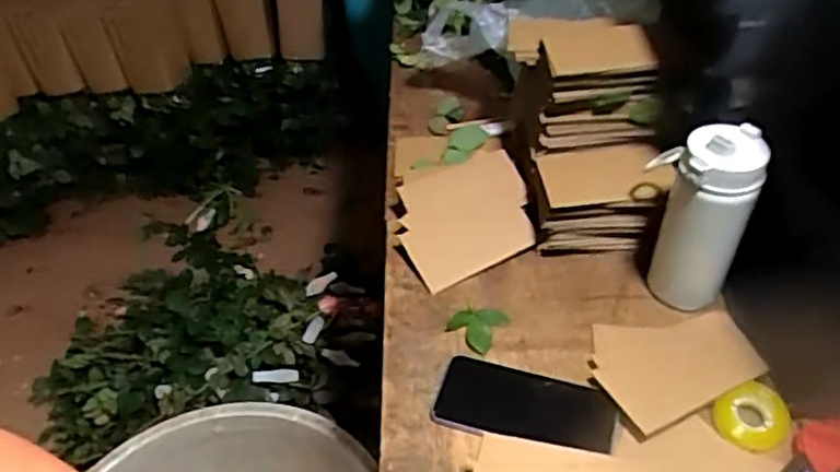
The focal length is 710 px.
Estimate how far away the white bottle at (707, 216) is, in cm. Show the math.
Edges: (749, 122), (674, 308)
Physical span ~ 19.3 cm
Span in the image = sqrt((749 - 674)**2 + (308 - 122)**2) = 201 px
Depth = focal length * physical span / span in the image = 710 * 19.3 / 201 = 68.2 cm
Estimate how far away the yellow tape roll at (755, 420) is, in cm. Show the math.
Edges: (711, 418), (791, 418)
Physical span ~ 7.1 cm
Span in the image = 791 - 711 = 80 px
Depth = focal length * physical span / span in the image = 710 * 7.1 / 80 = 63.0 cm
